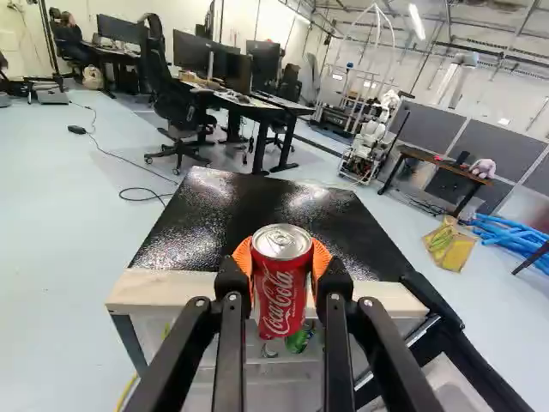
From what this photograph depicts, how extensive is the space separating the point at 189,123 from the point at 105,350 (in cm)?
175.0

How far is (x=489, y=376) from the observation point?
249mm

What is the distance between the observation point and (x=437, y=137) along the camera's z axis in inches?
107.71

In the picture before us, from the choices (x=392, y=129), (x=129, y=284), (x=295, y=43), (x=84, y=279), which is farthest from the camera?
(x=295, y=43)

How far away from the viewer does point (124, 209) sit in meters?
1.468

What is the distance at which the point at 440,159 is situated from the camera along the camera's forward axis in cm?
257.3

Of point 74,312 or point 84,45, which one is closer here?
point 74,312

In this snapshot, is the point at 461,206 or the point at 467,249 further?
the point at 461,206

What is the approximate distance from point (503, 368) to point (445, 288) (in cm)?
56.0

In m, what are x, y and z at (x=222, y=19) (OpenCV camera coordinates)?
(-1.490, -4.877, 4.983)

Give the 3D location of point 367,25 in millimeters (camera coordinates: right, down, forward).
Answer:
(2392, -5342, 5623)

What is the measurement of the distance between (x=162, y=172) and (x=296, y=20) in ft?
23.114

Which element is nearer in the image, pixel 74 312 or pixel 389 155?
pixel 74 312

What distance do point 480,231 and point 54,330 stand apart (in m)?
3.813

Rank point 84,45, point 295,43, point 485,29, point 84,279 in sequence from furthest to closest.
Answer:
point 295,43
point 485,29
point 84,45
point 84,279

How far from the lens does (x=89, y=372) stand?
2.380ft

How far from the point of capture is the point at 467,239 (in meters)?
1.707

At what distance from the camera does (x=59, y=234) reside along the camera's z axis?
1.171 m

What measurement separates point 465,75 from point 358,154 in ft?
5.242

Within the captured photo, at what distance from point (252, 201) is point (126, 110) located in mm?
4194

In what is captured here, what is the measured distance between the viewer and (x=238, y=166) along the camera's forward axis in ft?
8.528

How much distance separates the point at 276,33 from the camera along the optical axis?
5990 mm

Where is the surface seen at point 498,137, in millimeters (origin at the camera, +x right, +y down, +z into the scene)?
(2606, -935, 2387)
